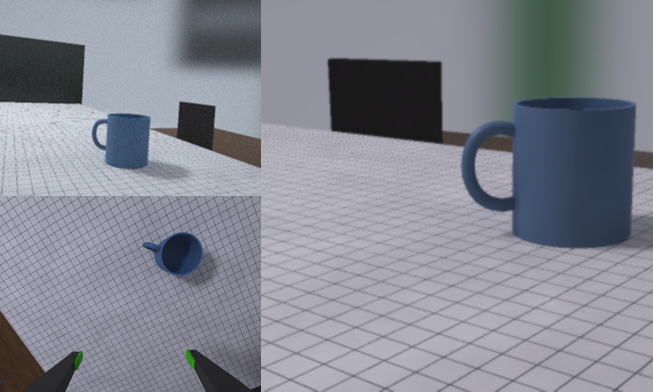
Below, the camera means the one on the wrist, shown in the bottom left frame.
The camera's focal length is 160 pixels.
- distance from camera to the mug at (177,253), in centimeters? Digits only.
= 40.3
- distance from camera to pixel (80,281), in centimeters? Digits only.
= 42.8
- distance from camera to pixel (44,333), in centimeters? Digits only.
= 46.3
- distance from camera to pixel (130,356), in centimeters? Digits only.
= 47.4
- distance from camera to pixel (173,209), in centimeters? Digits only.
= 38.5
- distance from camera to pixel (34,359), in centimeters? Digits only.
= 135.8
